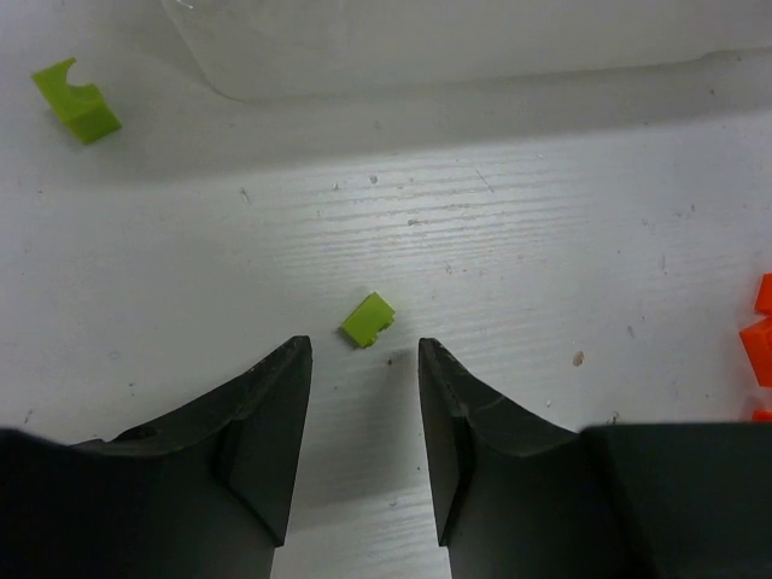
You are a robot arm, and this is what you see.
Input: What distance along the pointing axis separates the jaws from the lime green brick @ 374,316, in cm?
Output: 1.0
